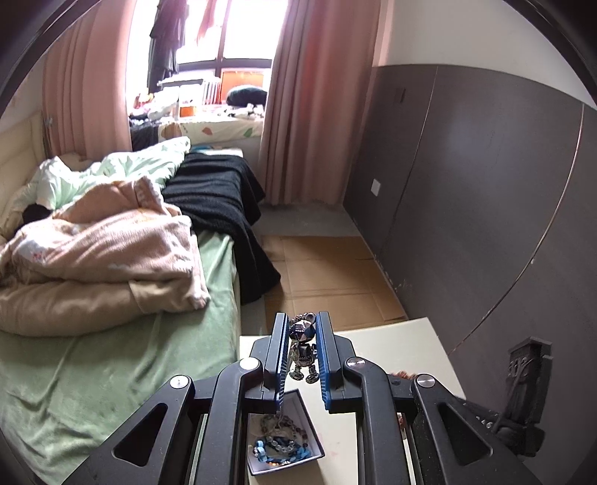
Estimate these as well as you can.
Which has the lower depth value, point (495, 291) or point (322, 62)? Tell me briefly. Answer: Weighing point (495, 291) against point (322, 62) for camera distance, the nearer is point (495, 291).
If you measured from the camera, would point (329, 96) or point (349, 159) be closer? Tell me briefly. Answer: The nearer to the camera, of point (329, 96) and point (349, 159), is point (329, 96).
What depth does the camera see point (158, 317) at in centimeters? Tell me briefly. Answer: Seen from the camera, point (158, 317) lies at a depth of 39.6 cm.
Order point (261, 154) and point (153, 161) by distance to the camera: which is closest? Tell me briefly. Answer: Looking at point (261, 154) and point (153, 161), the camera sits closer to point (153, 161).
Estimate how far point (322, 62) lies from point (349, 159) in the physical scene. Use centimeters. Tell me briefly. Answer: The distance of point (349, 159) from point (322, 62) is about 75.0 cm.
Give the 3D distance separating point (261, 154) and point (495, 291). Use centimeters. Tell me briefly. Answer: In the real scene, point (261, 154) and point (495, 291) are separated by 145.8 cm, point to point.
